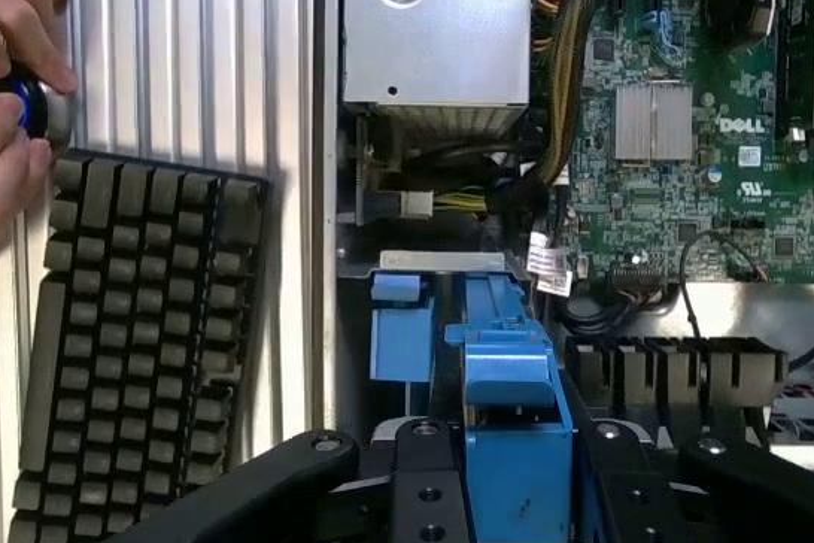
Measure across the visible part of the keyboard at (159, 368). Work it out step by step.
Actual size: about 11.8 cm
Edges: (34, 352), (238, 379)
Apparent size = sqrt((238 - 34)^2 + (379 - 352)^2) = 206 px
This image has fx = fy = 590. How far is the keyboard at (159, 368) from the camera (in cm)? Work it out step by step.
Distance from the camera = focal length * actual size / apparent size = 590 * 11.8 / 206 = 33.8 cm
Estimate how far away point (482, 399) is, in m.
0.123
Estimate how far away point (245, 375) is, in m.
0.359
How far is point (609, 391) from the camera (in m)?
0.276
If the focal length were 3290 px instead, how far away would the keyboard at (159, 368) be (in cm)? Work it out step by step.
Distance from the camera = focal length * actual size / apparent size = 3290 * 11.8 / 206 = 188.5 cm
